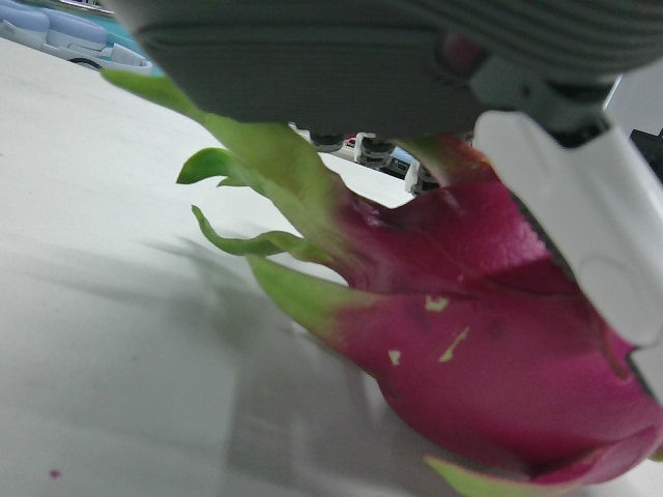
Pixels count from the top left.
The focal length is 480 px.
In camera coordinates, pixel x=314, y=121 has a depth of 9.8 centimeters.
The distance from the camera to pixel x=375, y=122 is 9.6 centimeters.
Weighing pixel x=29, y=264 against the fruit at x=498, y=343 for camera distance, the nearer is the fruit at x=498, y=343.
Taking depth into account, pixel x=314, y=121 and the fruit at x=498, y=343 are 7.4 centimeters apart.
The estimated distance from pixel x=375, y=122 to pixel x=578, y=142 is 3.7 centimeters.
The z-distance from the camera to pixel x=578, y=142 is 7.8 centimeters.
